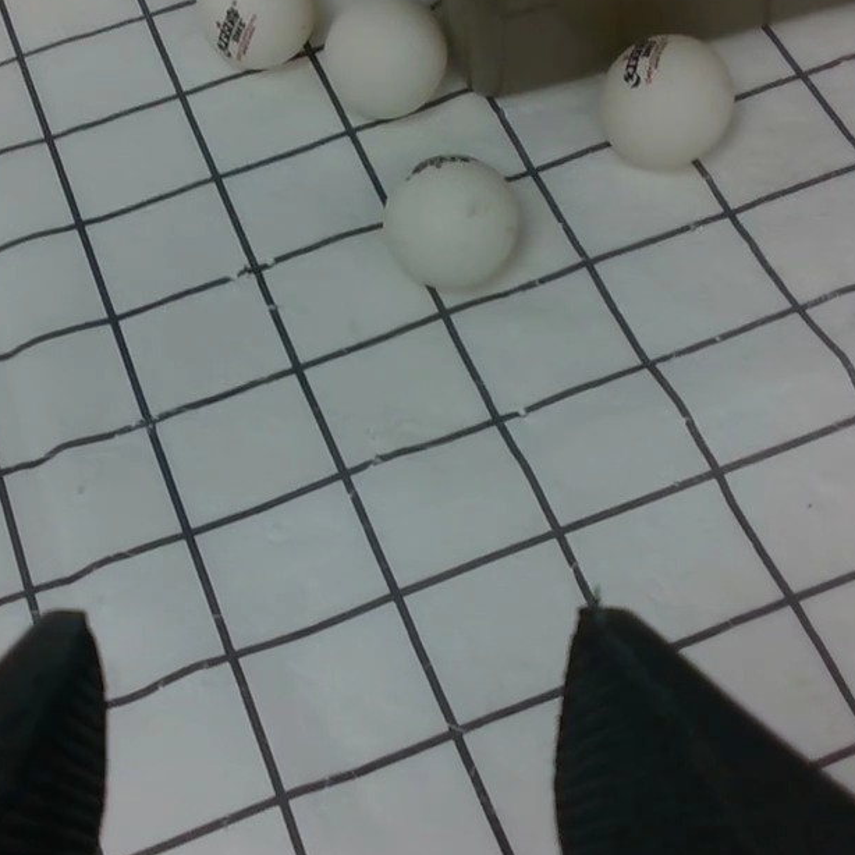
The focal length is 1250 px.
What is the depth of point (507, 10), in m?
0.366
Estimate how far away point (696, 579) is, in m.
0.339
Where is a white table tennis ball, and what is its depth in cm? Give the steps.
Pixel: (670, 88)
Opposite edges: (638, 44), (696, 159)
Span in pixels = sqrt((696 - 638)^2 + (159 - 44)^2) = 129 px
Actual span: about 4.0 cm
Depth = focal length * actual span / span in pixels = 1250 * 4.0 / 129 = 38.8 cm
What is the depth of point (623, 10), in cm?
38.4
